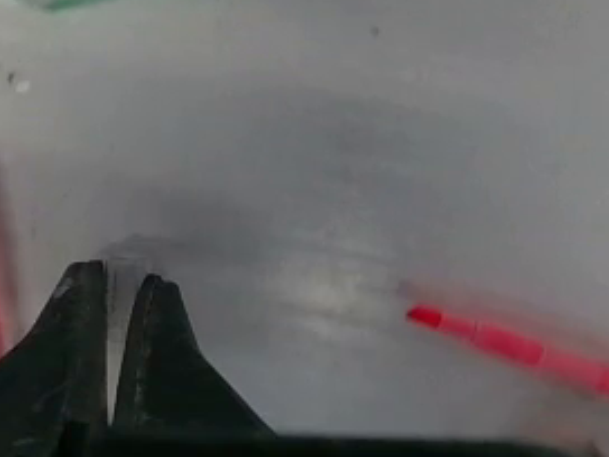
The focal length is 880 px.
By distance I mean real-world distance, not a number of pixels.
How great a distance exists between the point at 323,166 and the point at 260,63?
0.069 feet

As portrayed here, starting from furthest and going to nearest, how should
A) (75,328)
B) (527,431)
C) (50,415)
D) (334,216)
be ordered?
(527,431) → (334,216) → (75,328) → (50,415)

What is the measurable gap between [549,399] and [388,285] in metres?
0.04

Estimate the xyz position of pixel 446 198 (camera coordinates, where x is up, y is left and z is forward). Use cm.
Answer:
(0.5, -2.4, 15.8)

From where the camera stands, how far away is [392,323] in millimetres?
166

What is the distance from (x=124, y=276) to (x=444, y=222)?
57 millimetres

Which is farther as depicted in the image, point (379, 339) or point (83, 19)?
point (379, 339)

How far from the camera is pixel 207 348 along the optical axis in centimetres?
16.2

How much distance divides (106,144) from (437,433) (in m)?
0.09

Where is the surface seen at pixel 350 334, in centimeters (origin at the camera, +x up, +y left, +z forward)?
(-1.9, -0.8, 16.6)

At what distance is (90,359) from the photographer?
0.10 meters

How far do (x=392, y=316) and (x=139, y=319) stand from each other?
0.202 feet

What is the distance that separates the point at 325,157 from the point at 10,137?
53mm

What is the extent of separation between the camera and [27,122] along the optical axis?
0.14m

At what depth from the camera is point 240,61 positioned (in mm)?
143

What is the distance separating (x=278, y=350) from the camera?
0.540 ft

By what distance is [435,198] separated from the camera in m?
0.16

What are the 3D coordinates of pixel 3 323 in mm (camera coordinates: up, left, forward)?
(-17, 53, 148)

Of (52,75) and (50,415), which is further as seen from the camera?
(52,75)

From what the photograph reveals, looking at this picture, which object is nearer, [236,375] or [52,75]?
[52,75]

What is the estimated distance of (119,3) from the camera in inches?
5.34

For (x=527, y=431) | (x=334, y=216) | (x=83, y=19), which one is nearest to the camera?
(x=83, y=19)

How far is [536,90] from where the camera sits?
0.503 feet
